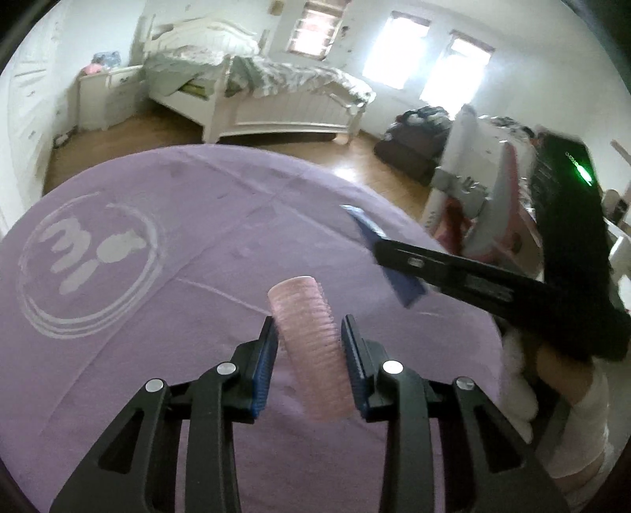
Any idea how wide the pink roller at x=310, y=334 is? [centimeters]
Looks like 2.5 centimeters.
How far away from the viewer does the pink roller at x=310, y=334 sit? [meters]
0.106 meters, roughly.
